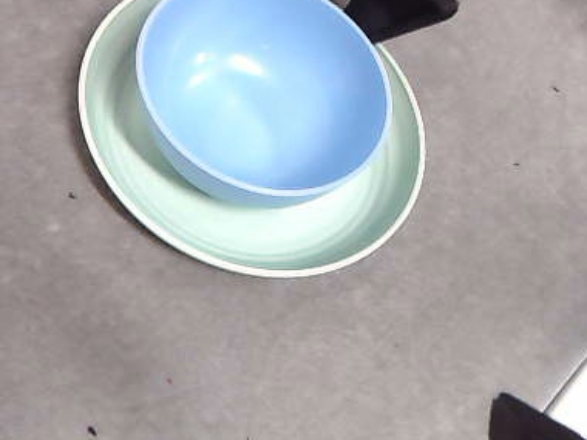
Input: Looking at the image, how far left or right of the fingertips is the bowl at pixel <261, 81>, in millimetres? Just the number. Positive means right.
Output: 15
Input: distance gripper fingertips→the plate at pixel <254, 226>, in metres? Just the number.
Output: 0.263
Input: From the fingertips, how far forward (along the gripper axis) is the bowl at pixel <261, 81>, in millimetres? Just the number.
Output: 322
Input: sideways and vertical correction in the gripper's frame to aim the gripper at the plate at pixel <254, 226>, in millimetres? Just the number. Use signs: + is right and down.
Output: 10, 51
